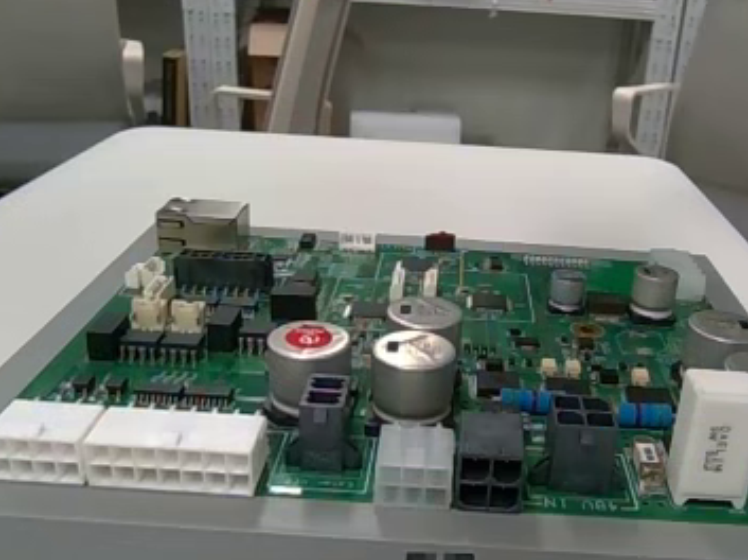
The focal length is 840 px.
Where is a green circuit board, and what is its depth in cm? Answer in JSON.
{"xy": [520, 334], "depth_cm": 22.4}
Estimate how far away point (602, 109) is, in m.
3.102
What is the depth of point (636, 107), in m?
1.962
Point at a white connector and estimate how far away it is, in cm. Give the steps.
Location: (24, 442)
Edge pixels: (37, 483), (42, 402)
Apparent size = √((42 - 37)² + (483 - 402)²) = 81 px
Real size ≈ 1.5 cm
Distance = focal length · real size / apparent size = 840 · 1.5 / 81 = 15.6 cm
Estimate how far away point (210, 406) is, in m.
0.182
